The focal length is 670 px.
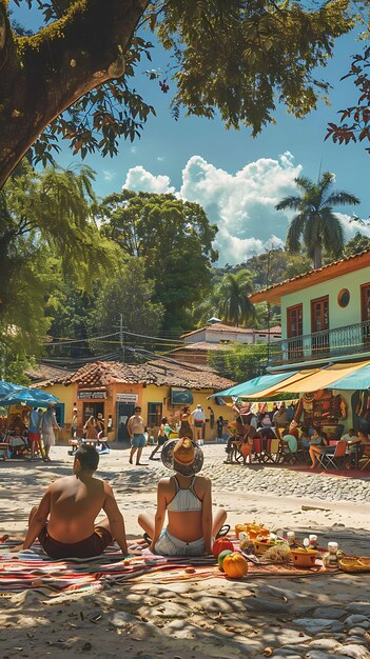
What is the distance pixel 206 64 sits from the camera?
330 inches

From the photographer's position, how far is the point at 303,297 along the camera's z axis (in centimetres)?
2656

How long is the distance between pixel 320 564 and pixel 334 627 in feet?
5.59

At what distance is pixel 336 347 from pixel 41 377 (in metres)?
25.5

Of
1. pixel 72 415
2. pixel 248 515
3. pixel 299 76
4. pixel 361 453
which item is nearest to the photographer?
pixel 299 76

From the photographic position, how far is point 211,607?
428 centimetres

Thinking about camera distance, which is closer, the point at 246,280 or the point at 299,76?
the point at 299,76

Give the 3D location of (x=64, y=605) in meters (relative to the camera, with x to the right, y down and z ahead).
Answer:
(-0.77, 1.78, 4.32)

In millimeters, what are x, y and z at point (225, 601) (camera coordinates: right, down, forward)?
(262, 1785, 4406)

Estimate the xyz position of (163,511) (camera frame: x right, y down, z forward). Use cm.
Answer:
(-18, 155, 571)

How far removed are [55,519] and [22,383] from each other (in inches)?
933

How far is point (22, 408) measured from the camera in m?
24.0

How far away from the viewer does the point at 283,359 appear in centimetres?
2678

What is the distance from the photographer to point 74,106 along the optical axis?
884cm

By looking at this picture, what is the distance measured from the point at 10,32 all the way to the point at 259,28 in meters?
2.69

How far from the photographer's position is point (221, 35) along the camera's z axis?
7.98 m

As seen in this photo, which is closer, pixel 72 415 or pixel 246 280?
pixel 72 415

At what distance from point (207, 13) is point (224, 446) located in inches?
979

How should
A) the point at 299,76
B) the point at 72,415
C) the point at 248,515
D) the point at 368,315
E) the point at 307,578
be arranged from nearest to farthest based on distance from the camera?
the point at 307,578
the point at 299,76
the point at 248,515
the point at 368,315
the point at 72,415

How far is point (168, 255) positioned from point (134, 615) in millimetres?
48874

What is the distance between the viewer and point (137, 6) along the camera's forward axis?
5.24 m

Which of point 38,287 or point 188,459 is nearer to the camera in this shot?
point 188,459

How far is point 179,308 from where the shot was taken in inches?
2127
